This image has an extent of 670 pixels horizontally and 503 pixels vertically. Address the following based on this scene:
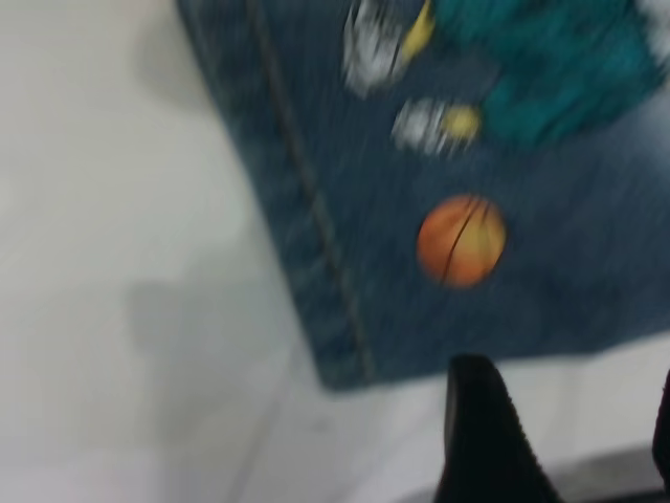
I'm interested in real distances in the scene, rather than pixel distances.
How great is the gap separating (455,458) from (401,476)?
0.594ft

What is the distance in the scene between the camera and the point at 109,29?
19.0cm

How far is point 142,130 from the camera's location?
19.9 cm

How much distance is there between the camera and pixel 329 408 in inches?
9.58

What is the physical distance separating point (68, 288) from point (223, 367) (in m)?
0.059

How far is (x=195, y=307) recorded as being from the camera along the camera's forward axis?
0.220 m

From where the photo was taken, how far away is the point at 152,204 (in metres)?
0.206

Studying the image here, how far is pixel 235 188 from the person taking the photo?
0.691ft

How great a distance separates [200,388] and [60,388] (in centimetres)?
4.8

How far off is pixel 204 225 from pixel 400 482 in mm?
132

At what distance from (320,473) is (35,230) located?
0.137 meters

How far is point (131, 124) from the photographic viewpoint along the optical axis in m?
0.198

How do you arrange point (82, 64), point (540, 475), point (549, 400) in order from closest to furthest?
point (540, 475) → point (82, 64) → point (549, 400)

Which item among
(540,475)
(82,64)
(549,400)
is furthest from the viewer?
(549,400)

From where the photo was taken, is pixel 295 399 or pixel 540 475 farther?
pixel 295 399

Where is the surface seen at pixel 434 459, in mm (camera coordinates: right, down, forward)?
(37, 81, 260)

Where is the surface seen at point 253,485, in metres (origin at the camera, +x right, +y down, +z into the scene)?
(-0.034, 0.088, 0.250)

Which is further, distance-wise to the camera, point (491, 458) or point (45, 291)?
point (45, 291)

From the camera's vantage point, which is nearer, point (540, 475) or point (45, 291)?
point (540, 475)

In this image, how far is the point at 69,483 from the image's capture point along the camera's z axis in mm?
236

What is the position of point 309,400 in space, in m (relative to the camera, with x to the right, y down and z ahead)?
(-0.012, 0.053, 0.241)

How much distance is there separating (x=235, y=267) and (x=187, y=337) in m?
0.031

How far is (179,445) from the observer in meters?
0.240
